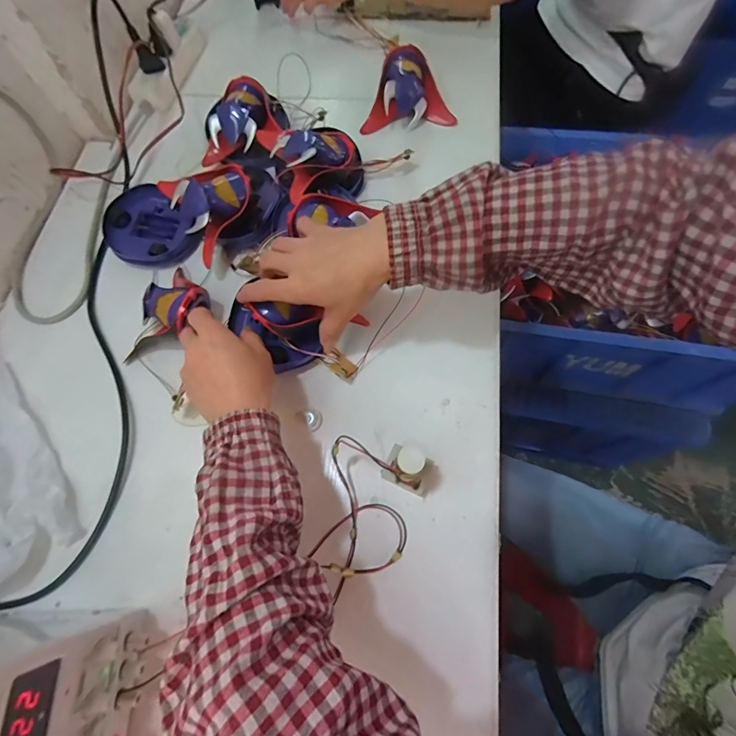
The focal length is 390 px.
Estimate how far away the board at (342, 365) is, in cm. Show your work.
Edges: (323, 353), (353, 378)
Physical span ~ 4.2 cm
Span in pixels = sqrt((353 - 323)**2 + (378 - 353)**2) = 39 px
Depth = focal length * physical span / span in pixels = 390 * 4.2 / 39 = 42.0 cm
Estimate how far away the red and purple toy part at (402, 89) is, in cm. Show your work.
Edges: (363, 124), (456, 124)
Physical span ~ 12.8 cm
Span in pixels = 456 - 363 = 93 px
Depth = focal length * physical span / span in pixels = 390 * 12.8 / 93 = 53.7 cm
